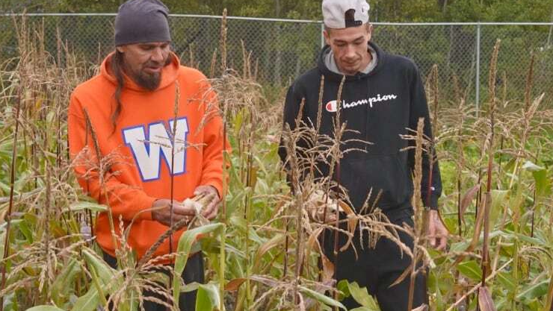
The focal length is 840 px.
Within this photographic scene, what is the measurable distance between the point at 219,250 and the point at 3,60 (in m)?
8.81

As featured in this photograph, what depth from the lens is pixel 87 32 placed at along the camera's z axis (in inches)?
487

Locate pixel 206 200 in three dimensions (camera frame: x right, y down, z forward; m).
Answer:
(-0.25, 0.16, 3.03)

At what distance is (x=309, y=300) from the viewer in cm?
255

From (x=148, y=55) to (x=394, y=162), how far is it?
110 cm

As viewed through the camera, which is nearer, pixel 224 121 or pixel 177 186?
pixel 224 121

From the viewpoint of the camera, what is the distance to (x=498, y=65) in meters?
14.0

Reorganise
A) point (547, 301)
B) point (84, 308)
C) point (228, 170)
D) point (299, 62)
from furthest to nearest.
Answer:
point (299, 62), point (228, 170), point (547, 301), point (84, 308)

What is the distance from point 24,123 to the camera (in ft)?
9.43

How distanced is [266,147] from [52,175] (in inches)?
150

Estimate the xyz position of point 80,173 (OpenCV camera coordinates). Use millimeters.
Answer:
(-742, 68, 3161)

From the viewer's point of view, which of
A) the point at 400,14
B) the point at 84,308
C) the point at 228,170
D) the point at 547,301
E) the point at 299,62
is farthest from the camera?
the point at 400,14

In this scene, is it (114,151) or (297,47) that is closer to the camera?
(114,151)

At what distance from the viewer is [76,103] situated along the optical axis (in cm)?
326

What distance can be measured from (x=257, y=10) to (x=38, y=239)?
60.4 feet

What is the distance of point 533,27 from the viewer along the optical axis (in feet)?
68.5

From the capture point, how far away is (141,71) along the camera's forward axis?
3.27 m

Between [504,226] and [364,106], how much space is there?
769mm

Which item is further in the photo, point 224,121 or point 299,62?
point 299,62

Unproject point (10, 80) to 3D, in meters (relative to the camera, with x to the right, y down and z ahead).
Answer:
(-1.51, -0.43, 4.75)

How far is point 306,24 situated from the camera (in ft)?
42.4

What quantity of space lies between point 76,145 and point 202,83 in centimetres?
55

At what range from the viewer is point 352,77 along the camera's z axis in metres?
3.48
